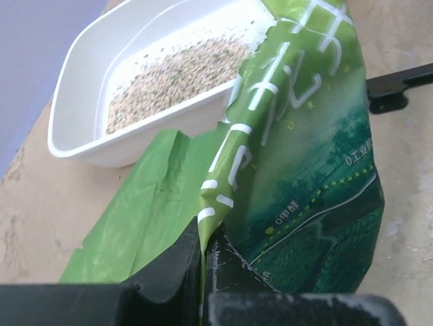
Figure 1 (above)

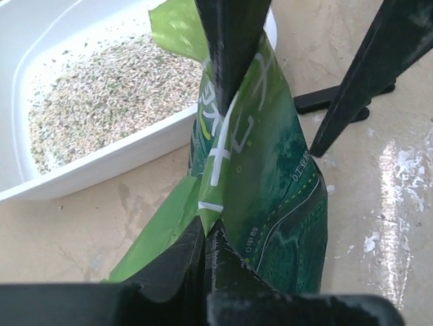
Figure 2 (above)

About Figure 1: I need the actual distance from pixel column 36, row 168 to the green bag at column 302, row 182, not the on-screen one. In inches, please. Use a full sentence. The vector from pixel column 36, row 168 to the green bag at column 302, row 182 has a length of 20.6 inches.
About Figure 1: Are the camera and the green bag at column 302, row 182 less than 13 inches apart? yes
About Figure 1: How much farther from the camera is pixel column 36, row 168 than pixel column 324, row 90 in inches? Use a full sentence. Relative to pixel column 324, row 90, pixel column 36, row 168 is further back by 15.6 inches.
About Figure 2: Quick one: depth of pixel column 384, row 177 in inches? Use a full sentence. Pixel column 384, row 177 lies at roughly 11.5 inches from the camera.
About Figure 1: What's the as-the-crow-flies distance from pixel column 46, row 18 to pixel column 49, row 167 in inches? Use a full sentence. From pixel column 46, row 18 to pixel column 49, row 167 it is 13.3 inches.
